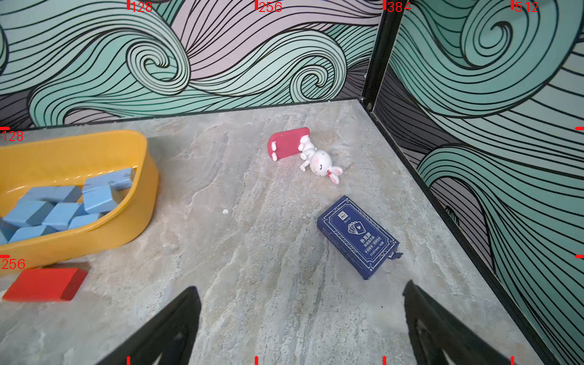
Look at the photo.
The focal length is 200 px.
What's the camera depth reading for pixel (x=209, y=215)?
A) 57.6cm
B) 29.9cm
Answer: B
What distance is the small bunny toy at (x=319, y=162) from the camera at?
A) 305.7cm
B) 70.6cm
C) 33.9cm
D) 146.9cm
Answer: C
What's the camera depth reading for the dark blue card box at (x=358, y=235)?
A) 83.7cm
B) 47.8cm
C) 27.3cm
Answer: C
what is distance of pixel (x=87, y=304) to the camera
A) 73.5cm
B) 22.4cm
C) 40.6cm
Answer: B
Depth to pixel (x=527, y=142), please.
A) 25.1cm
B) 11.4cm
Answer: A
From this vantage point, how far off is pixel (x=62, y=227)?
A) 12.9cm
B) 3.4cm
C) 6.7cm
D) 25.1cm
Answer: D
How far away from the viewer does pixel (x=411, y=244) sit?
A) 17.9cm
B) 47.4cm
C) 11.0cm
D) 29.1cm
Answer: D
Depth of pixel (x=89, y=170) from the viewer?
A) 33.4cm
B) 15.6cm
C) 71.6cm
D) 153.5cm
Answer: A
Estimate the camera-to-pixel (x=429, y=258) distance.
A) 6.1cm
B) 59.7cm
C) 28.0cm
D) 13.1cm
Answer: C
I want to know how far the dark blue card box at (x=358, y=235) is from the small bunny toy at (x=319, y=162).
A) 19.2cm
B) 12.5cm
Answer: B
